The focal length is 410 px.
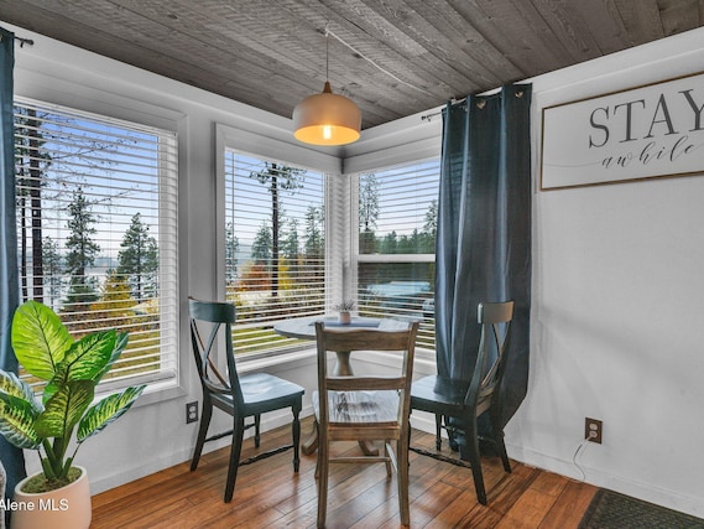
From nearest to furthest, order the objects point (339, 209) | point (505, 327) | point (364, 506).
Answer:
point (364, 506) → point (505, 327) → point (339, 209)

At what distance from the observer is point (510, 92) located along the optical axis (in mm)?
2501

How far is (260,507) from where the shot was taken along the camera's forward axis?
2.00 m

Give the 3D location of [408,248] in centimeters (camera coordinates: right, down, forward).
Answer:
(45, -13, 329)

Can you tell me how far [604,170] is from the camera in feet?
7.43

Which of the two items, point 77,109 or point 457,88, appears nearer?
point 77,109

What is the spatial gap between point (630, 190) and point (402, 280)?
5.31 ft

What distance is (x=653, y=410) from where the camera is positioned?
2.13 m

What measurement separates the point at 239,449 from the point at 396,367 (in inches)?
56.9

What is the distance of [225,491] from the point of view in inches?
81.5

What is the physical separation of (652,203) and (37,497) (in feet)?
9.88

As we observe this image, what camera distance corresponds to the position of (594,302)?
7.59ft

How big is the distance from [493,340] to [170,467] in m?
2.05

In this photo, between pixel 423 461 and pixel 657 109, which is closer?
pixel 657 109

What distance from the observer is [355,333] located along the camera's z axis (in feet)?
5.79

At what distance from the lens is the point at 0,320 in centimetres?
172

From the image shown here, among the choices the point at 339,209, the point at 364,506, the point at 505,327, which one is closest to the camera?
the point at 364,506

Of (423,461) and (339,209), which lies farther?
(339,209)

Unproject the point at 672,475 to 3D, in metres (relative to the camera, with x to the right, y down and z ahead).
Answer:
(1.56, 1.02, 2.07)

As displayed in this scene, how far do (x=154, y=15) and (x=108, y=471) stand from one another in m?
2.27

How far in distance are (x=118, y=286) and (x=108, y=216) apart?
0.40 m

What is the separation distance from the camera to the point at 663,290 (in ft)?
6.94

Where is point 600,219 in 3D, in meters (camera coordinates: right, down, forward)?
(1.34, -0.24, 2.29)
